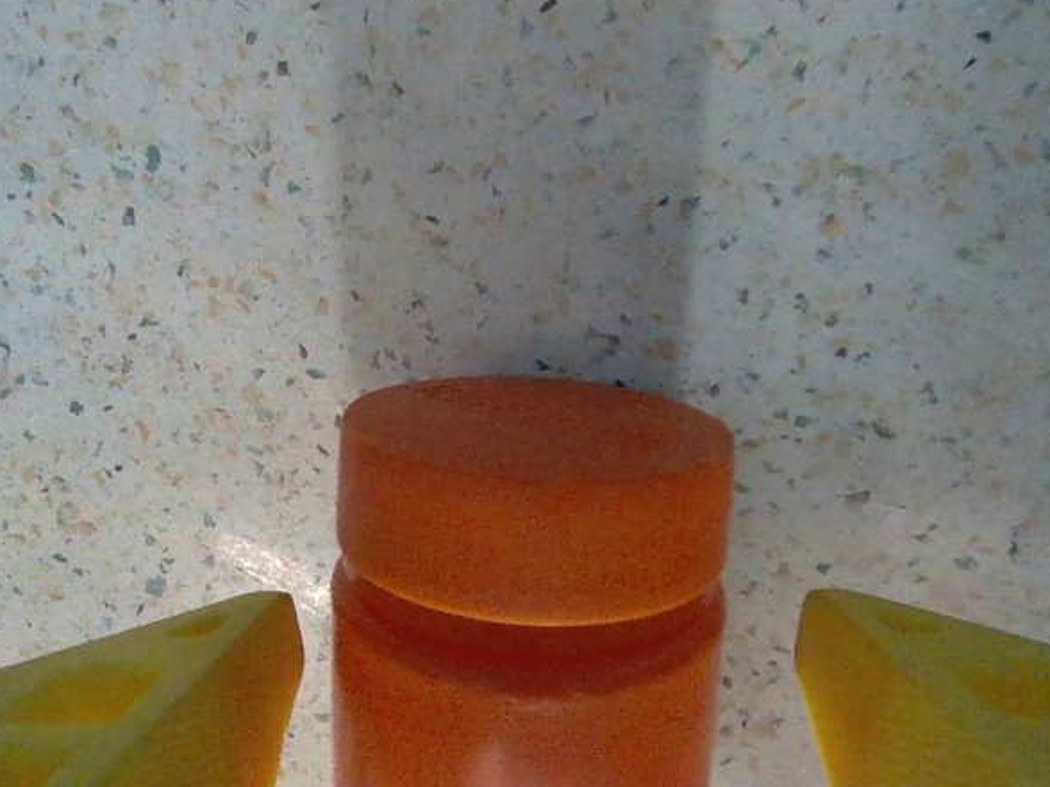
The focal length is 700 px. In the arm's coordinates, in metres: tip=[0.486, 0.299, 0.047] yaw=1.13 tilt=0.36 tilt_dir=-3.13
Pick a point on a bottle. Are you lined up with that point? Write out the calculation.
Bottle: pixel (525, 698)
Where the gripper would land: (546, 625)
Offset right in the picture ~ 0.001 m
Offset up in the picture ~ 0.003 m
Picture right, in the arm's axes = (cos(yaw), sin(yaw)) = (cos(1.13), sin(1.13)) = (0.427, 0.904)
Picture up, in the arm's axes = (-sin(yaw), cos(yaw)) = (-0.904, 0.427)
Move = offset right * picture right + offset up * picture up = 0.001 * (0.427, 0.904) + 0.003 * (-0.904, 0.427) = (-0.002, 0.002) m
Goal = tip + move = (0.486, 0.299) + (-0.002, 0.002) = (0.484, 0.301) m
Length of the move = sqrt((-0.002)**2 + 0.002**2) = 0.003 m
Lined up (within 0.02 m)? 0.003 < 0.02, so yes
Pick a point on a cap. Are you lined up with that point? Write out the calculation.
Cap: pixel (534, 495)
Where the gripper would land: (546, 625)
Offset right in the picture ~ 0.003 m
Offset up in the picture ~ 0.025 m
Picture right, in the arm's axes = (cos(yaw), sin(yaw)) = (cos(1.13), sin(1.13)) = (0.427, 0.904)
Picture up, in the arm's axes = (-sin(yaw), cos(yaw)) = (-0.904, 0.427)
Move = offset right * picture right + offset up * picture up = 0.003 * (0.427, 0.904) + 0.025 * (-0.904, 0.427) = (-0.021, 0.013) m
Goal = tip + move = (0.486, 0.299) + (-0.021, 0.013) = (0.465, 0.312) m
Length of the move = sqrt((-0.021)**2 + 0.013**2) = 0.025 m
Lined up (within 0.02 m)? 0.025 >= 0.02, so no
